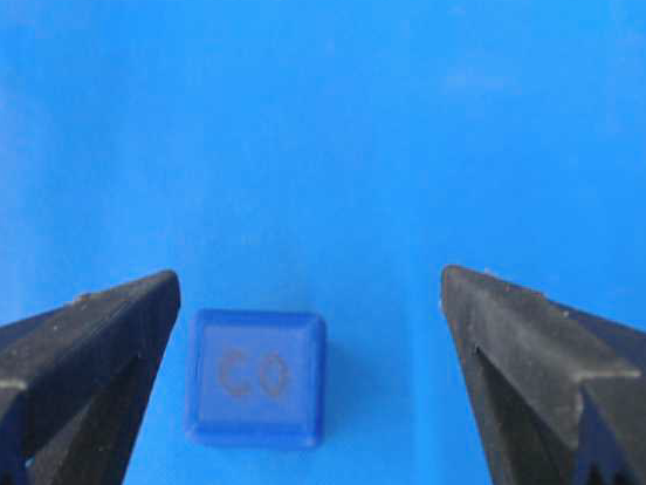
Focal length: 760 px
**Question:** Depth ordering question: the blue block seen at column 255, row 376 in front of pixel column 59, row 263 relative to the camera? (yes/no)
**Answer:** Yes

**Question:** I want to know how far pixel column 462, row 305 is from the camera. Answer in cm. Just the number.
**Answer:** 15.4

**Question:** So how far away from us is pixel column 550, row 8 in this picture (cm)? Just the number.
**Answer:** 29.6

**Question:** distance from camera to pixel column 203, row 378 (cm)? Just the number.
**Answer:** 22.2

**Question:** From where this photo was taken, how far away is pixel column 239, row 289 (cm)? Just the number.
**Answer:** 27.0

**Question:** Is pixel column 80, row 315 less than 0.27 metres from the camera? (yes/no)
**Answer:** Yes

